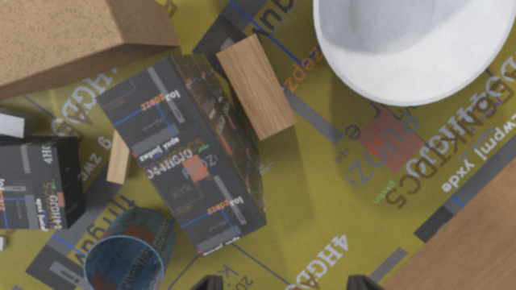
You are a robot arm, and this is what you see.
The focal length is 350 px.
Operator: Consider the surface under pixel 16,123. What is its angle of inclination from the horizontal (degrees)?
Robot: ~0°
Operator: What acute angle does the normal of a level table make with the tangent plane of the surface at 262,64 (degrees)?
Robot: ~90°
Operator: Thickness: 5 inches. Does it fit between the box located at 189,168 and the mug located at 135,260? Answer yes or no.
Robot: no
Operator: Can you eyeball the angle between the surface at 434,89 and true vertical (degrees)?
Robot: ~22°
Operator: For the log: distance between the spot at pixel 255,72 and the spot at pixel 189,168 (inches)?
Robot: ~5 inches
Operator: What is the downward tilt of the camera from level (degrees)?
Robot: ~75°
